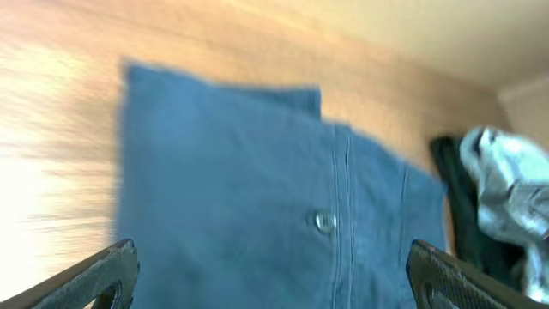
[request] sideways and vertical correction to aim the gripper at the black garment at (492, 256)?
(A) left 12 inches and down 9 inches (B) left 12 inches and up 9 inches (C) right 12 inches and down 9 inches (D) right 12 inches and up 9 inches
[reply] (C) right 12 inches and down 9 inches
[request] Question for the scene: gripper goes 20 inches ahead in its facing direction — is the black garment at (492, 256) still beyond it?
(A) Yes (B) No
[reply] (B) No
